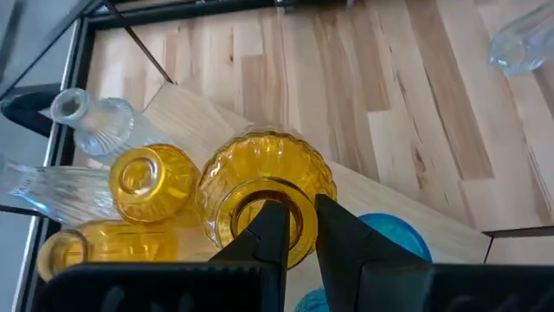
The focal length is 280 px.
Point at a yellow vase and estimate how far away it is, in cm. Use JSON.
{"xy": [154, 173], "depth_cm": 21.4}
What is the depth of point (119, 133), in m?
0.238
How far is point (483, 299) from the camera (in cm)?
3.7
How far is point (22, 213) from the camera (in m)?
0.357
